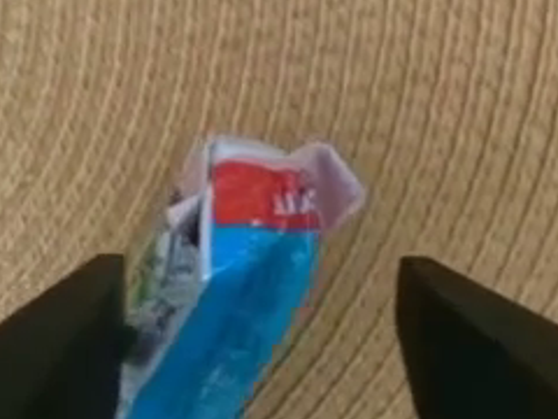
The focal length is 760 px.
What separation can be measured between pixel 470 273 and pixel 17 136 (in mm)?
77

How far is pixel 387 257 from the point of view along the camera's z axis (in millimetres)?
126

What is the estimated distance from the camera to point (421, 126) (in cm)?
12.1

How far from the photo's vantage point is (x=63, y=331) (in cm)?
7.5

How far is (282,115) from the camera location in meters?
0.119

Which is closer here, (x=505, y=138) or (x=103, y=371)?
(x=103, y=371)

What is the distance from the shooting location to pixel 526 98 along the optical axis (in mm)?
122

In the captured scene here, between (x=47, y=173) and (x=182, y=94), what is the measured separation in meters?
0.026

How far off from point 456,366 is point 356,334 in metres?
0.037

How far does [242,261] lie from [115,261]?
0.017 meters

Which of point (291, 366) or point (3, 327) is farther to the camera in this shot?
point (291, 366)

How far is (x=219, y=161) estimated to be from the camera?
9.7 centimetres

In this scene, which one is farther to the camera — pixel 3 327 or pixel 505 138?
pixel 505 138

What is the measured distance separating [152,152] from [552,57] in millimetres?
64

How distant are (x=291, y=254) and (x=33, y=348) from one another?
1.46 inches

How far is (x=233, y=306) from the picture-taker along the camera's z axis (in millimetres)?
96

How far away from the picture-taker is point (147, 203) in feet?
0.397

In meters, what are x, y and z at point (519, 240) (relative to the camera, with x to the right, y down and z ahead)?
(0.038, 0.005, 0.127)

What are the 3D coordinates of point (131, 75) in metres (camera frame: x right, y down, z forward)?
(-0.024, -0.021, 0.117)

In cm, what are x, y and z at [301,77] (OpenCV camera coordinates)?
(0.3, -2.1, 11.8)

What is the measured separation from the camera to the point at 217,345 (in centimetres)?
9.8
